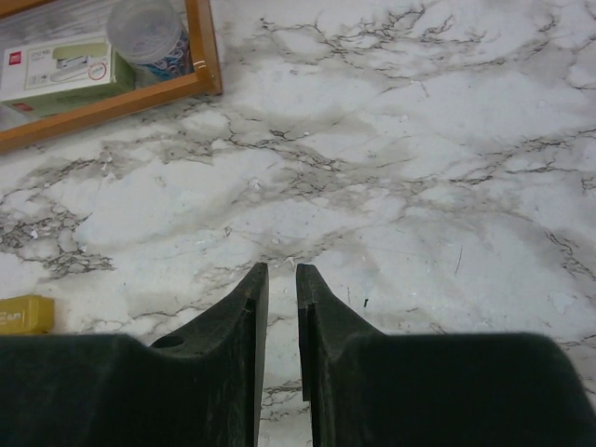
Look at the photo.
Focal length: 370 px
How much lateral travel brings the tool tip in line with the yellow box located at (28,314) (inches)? Left 8.0 inches
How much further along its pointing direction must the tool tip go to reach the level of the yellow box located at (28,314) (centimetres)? About 4.8 centimetres
